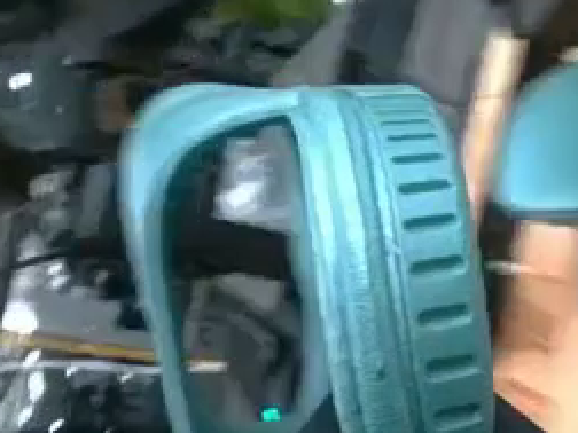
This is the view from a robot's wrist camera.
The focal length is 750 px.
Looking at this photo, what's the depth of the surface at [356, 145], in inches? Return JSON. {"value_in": 3.5}
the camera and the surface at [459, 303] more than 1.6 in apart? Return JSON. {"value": true}
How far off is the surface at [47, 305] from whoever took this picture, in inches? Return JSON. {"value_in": 145.8}
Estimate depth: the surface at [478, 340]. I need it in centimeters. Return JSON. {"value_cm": 8.0}
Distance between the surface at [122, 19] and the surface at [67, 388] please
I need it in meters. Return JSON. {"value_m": 3.639}
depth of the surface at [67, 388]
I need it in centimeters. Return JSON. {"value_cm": 375.1}
